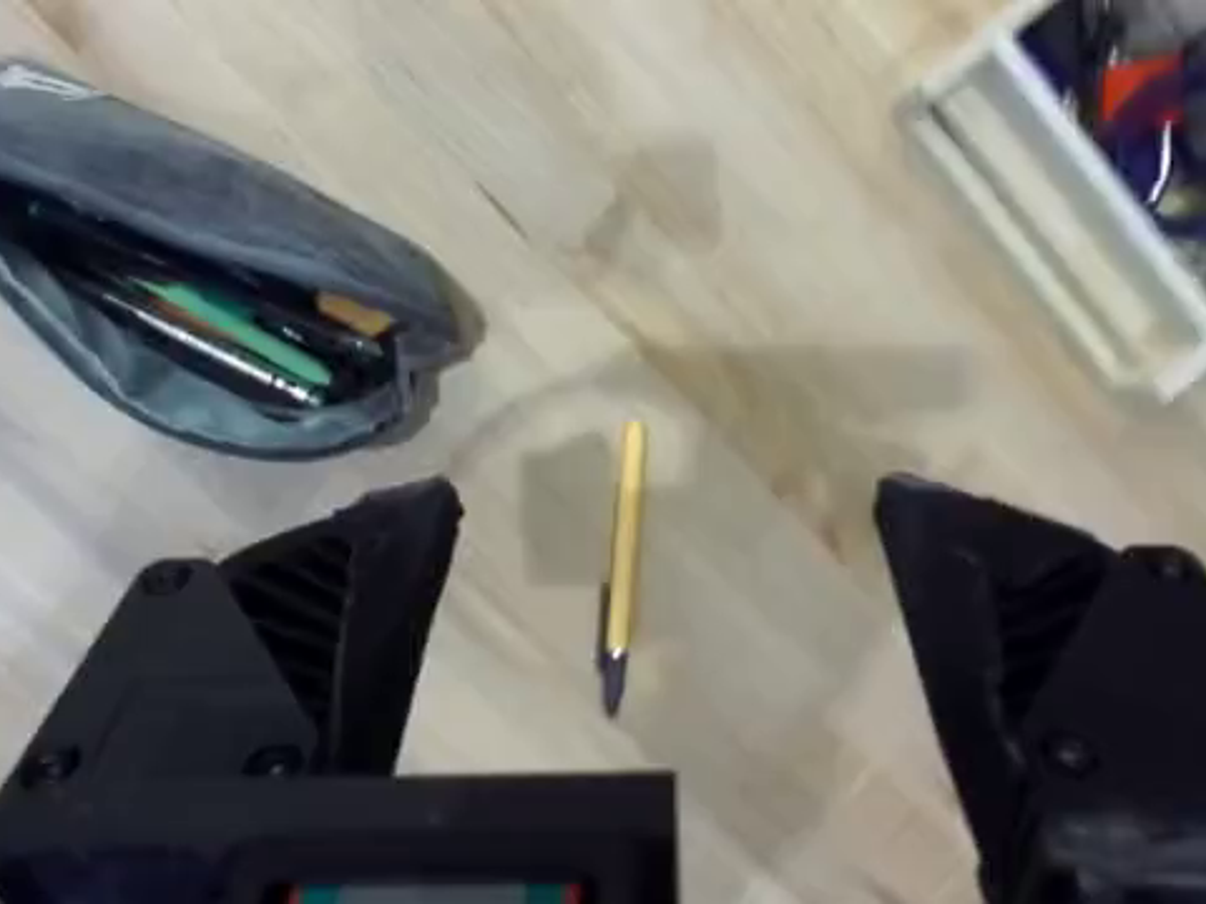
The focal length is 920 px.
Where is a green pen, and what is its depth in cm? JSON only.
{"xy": [224, 315], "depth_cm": 38.7}
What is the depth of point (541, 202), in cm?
42.7
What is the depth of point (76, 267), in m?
0.373
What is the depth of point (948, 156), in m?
0.428
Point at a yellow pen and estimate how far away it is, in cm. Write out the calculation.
Location: (631, 480)
Endpoints: (606, 710), (640, 424)
Span in pixels = √((640 − 606)² + (710 − 424)²) = 288 px
True span ≈ 14.0 cm
Depth = focal length × true span ÷ span in pixels = 920 × 14.0 ÷ 288 = 44.7 cm
